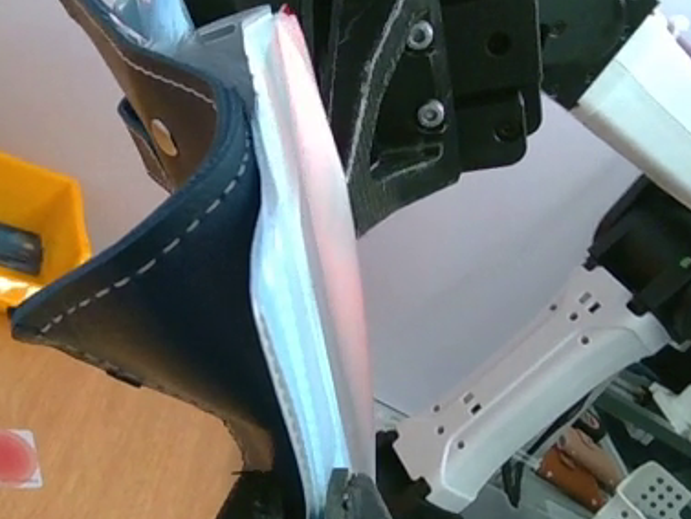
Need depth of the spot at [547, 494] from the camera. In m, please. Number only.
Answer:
0.926
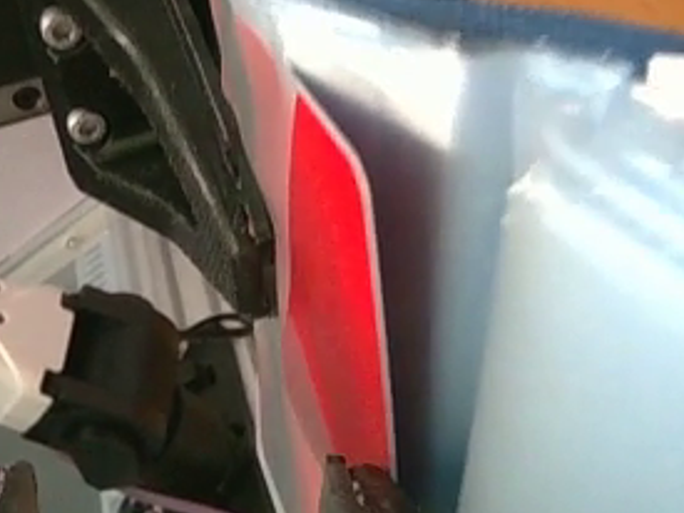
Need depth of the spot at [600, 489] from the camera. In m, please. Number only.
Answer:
0.074
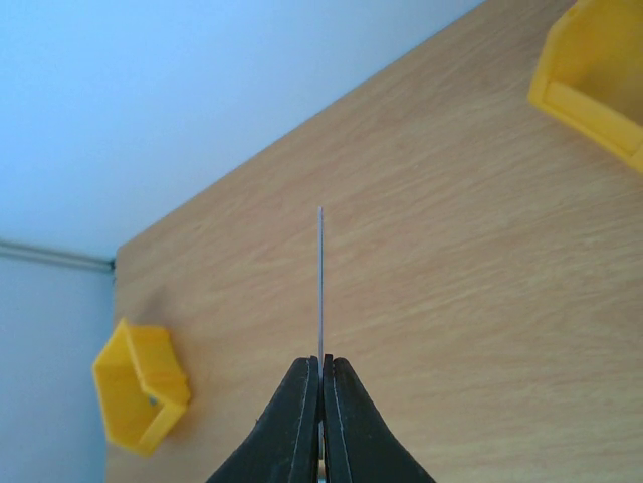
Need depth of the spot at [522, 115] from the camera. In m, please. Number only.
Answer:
0.387
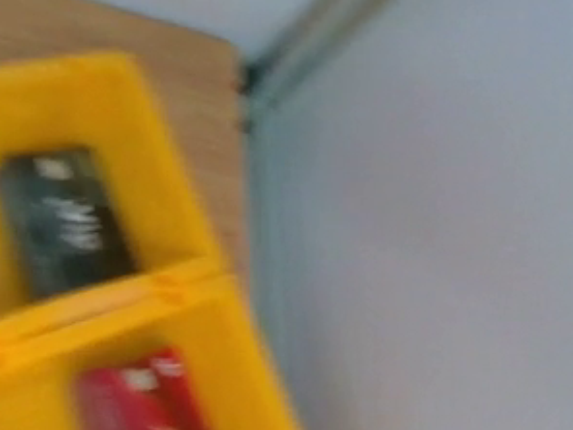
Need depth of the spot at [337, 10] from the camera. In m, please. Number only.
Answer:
0.483
